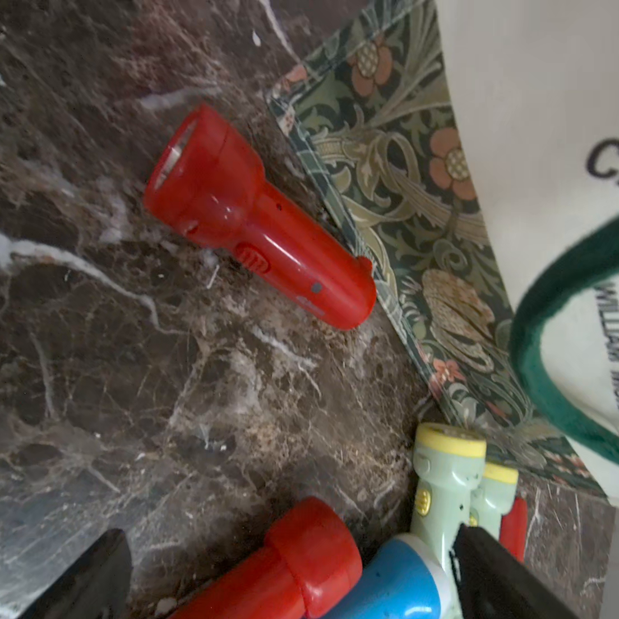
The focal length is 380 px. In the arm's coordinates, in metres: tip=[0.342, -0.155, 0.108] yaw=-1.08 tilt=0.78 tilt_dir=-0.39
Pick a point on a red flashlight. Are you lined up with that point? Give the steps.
Red flashlight: at (211, 194)
Where the gripper would land if it went straight down: (162, 454)
Gap right in the image ≈ 0.004 m
Gap up in the image ≈ 0.100 m
Image right, in the arm's axes = (cos(yaw), sin(yaw)) = (cos(-1.08), sin(-1.08)) = (0.471, -0.882)
Image up, in the arm's axes = (-sin(yaw), cos(yaw)) = (0.882, 0.471)
Move = gap right × image right + gap up × image up = 0.004 × (0.471, -0.882) + 0.100 × (0.882, 0.471) = (0.090, 0.044) m
Target = tip + move = (0.342, -0.155) + (0.090, 0.044) = (0.432, -0.111) m
Length of the move = √(0.090² + 0.044²) = 0.100 m
Lined up (within 0.02 m)? 0.100 ≥ 0.02, so no
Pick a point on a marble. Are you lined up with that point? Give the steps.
Marble: at (80, 386)
Where the gripper would land if it went straight down: (162, 454)
Gap right in the image ≈ -0.033 m
Gap up in the image ≈ 0.031 m
Image right, in the arm's axes = (cos(yaw), sin(yaw)) = (cos(-1.08), sin(-1.08)) = (0.471, -0.882)
Image up, in the arm's axes = (-sin(yaw), cos(yaw)) = (0.882, 0.471)
Move = gap right × image right + gap up × image up = -0.033 × (0.471, -0.882) + 0.031 × (0.882, 0.471) = (0.012, 0.044) m
Target = tip + move = (0.342, -0.155) + (0.012, 0.044) = (0.354, -0.111) m
Length of the move = √(0.012² + 0.044²) = 0.046 m
Lined up (within 0.02 m)? 0.046 ≥ 0.02, so no
